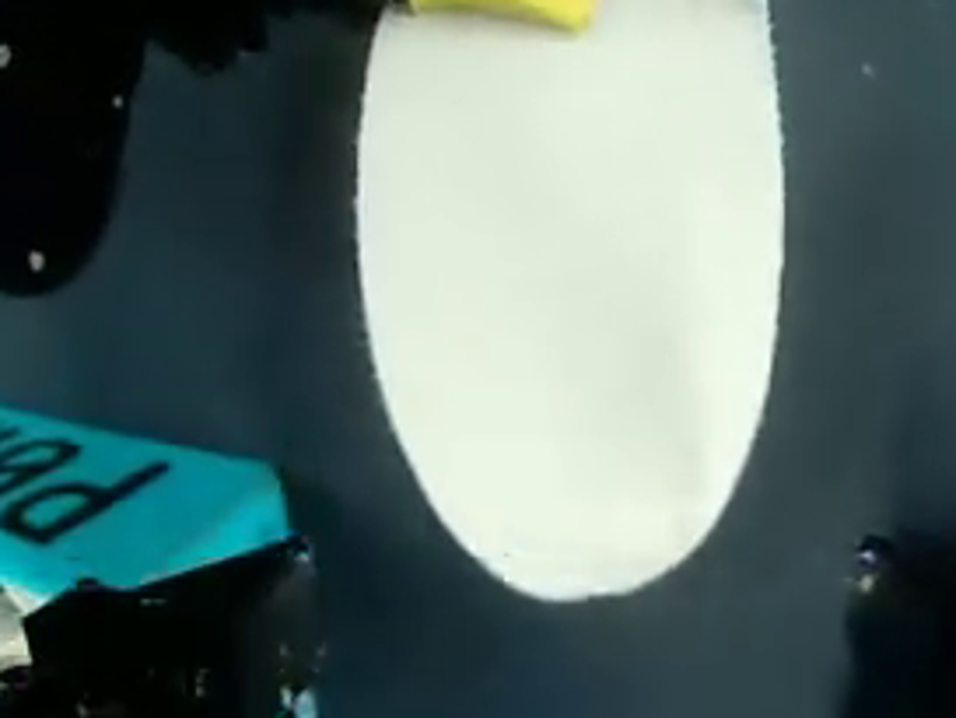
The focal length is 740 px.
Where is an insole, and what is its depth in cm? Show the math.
Position in the image: (579, 134)
Opposite edges: (362, 98), (775, 98)
Size in pixels = 775 − 362 = 413 px
Real size ≈ 8.1 cm
Depth = focal length × real size ÷ size in pixels = 740 × 8.1 ÷ 413 = 14.5 cm
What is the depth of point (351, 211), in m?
0.327
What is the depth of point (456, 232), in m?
0.139
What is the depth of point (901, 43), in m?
0.292
